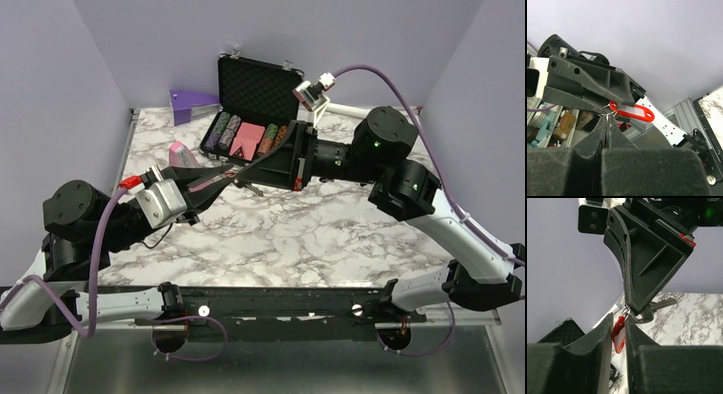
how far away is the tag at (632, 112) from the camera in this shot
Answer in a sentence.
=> It's 0.173 meters away.
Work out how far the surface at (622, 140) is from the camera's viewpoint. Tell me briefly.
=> Close to 0.090 meters.
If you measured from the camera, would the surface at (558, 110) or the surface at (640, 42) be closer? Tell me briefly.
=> Closer: the surface at (640, 42)
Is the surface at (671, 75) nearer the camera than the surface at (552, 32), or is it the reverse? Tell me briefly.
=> the surface at (552, 32)
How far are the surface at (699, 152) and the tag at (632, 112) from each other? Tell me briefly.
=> 0.468 meters
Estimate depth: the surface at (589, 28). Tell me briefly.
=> Maybe 0.580 meters.
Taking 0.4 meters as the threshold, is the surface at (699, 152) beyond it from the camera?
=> Yes
